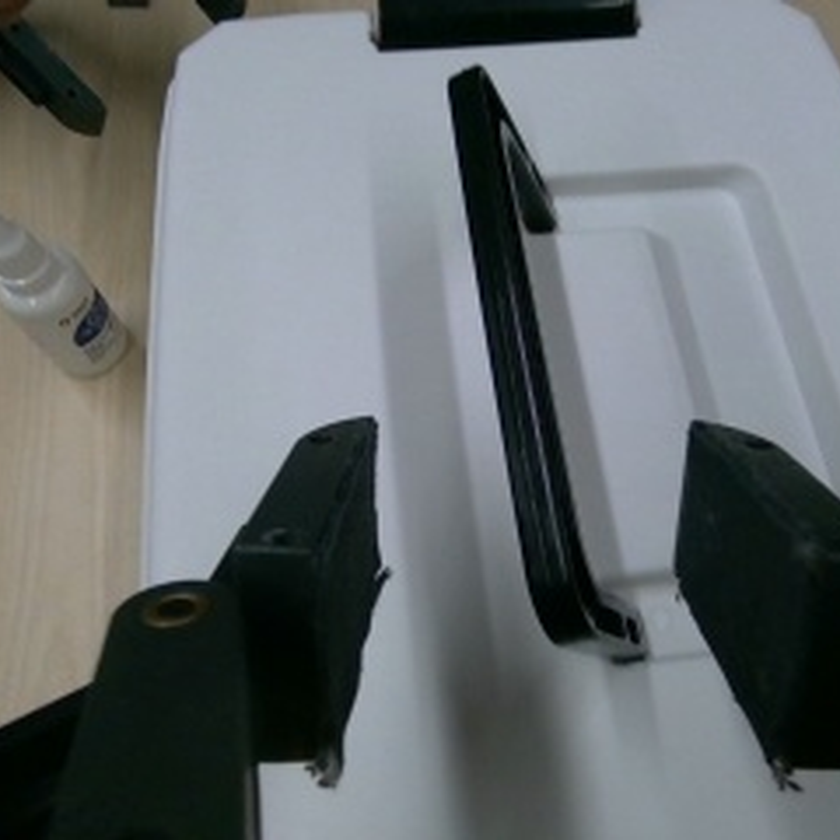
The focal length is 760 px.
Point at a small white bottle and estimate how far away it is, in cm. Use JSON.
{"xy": [50, 295], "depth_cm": 26.2}
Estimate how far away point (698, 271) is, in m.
0.188
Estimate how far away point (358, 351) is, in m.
0.169
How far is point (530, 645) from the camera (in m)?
0.141
